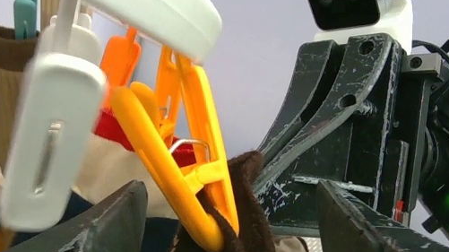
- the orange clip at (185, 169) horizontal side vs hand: Left.
